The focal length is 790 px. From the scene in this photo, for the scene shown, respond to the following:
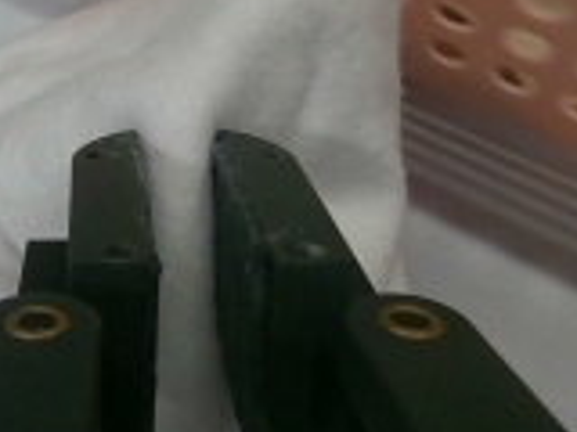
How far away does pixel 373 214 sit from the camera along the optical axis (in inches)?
5.07

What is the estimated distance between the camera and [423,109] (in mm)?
206

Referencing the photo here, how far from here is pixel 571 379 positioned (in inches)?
7.24

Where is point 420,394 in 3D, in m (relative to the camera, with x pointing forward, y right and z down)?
(0.066, 0.010, 0.014)

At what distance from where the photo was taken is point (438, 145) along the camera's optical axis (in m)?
0.203

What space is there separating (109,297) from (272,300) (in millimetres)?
16

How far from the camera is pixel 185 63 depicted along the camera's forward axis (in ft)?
0.364

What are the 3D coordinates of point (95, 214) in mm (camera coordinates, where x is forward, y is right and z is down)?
(84, -21, 0)

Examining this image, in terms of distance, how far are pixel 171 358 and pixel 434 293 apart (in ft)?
0.334

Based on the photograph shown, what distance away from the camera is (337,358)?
7.8cm

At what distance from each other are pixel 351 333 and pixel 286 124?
5.8cm

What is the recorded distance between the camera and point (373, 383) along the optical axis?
0.228 ft

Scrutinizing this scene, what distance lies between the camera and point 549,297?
0.190m

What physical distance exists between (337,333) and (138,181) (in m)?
0.030

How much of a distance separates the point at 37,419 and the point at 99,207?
0.032 metres

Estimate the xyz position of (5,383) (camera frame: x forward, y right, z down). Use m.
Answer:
(0.061, -0.023, 0.014)

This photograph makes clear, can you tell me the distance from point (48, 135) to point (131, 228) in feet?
0.187

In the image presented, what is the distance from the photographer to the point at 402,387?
0.067 m
